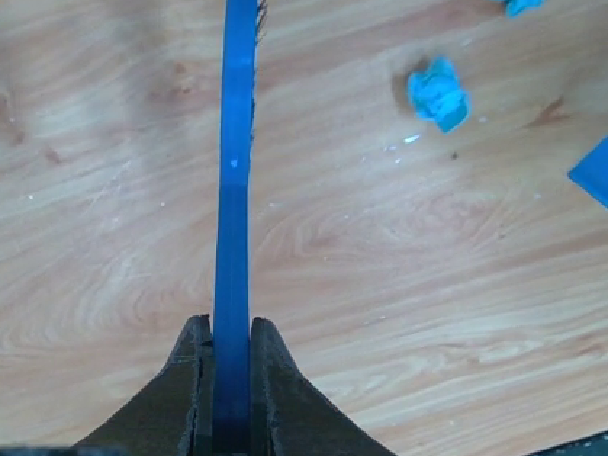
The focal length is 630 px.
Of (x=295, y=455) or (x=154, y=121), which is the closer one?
(x=295, y=455)

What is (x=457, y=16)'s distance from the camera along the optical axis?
0.329 metres

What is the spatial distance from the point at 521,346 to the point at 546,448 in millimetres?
74

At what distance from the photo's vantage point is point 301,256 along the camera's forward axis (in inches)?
13.59

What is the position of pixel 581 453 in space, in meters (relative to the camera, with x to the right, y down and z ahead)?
(0.172, 0.141, 0.403)

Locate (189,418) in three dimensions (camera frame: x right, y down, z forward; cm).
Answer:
(-1.6, 2.7, 8.5)

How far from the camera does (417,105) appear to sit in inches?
12.66

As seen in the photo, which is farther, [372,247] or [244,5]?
[372,247]

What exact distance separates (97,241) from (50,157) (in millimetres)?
50

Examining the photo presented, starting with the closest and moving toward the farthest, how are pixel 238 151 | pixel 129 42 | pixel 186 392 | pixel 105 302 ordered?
pixel 186 392 → pixel 238 151 → pixel 129 42 → pixel 105 302

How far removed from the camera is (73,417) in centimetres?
34.6

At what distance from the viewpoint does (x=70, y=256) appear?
324mm

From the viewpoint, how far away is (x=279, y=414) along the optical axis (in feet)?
0.292

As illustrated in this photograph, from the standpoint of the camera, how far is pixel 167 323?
342 mm

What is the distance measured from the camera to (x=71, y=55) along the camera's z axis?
0.302 metres

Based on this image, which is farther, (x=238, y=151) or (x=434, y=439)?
(x=434, y=439)

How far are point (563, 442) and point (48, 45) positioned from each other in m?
0.376

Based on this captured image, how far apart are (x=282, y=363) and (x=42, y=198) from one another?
0.243 meters

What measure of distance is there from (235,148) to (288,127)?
17.7 centimetres

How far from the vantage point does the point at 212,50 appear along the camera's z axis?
313 millimetres

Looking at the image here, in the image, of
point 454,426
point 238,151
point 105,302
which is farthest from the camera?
point 454,426

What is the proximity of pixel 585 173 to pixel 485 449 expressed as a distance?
8.19 inches

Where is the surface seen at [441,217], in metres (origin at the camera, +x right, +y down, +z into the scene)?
(0.074, -0.006, 0.353)
